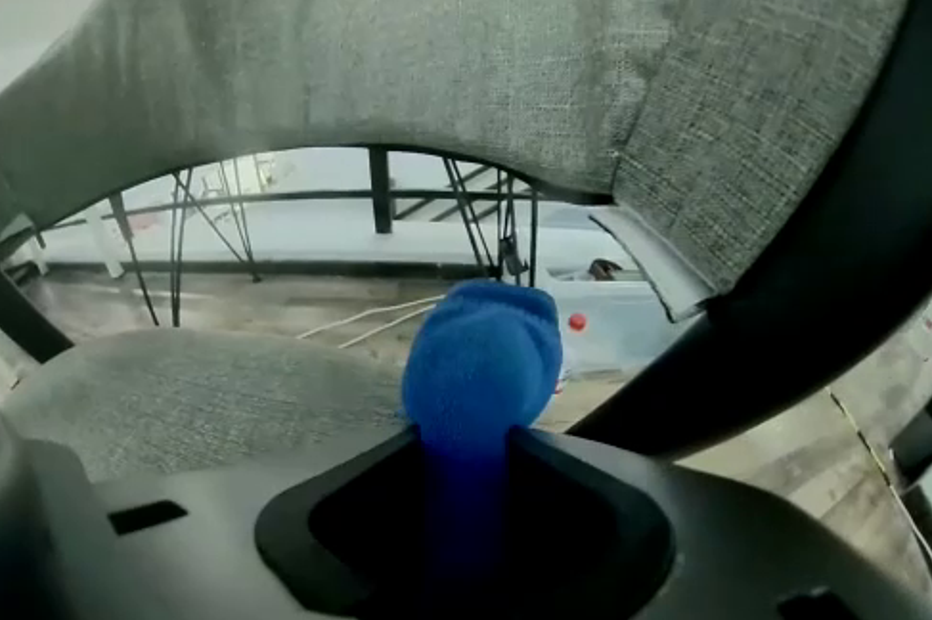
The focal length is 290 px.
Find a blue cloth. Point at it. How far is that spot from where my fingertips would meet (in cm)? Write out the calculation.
Where the fingertips would meet: pixel (447, 421), depth ≈ 10.7 cm
Blue cloth: pixel (483, 370), depth ≈ 10.6 cm
Ahead = object depth - fingertip depth = 10.6 - 10.7 = -0.1 cm
Right of the fingertips ≈ 1.4 cm
Down from the fingertips ≈ -2.1 cm
Total distance = √(ahead² + right² + down²) = √((-0.1)² + 1.4² + (-2.1)²) = 2.5 cm
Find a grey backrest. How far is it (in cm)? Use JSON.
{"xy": [678, 58], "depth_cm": 5.6}
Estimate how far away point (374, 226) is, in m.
1.05
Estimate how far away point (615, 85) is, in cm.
7.5
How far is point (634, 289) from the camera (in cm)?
48.5
